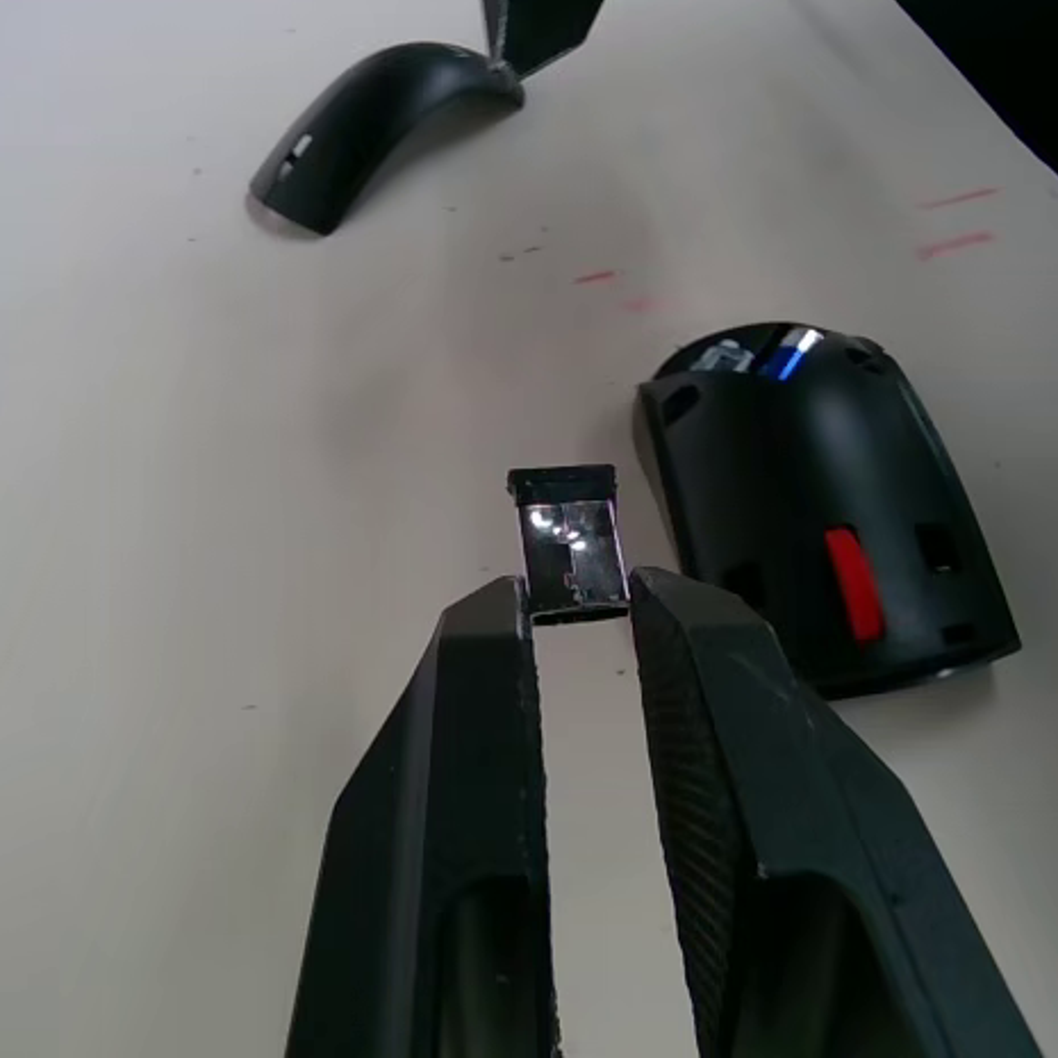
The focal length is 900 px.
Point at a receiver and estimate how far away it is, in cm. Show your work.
Location: (572, 544)
Opposite edges: (523, 548), (618, 537)
Apparent size = sqrt((618 - 523)^2 + (548 - 537)^2) = 96 px
Real size ≈ 1.2 cm
Depth = focal length * real size / apparent size = 900 * 1.2 / 96 = 11.2 cm
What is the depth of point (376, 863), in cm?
6.2
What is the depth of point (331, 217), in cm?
31.8
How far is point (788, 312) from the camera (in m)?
0.243
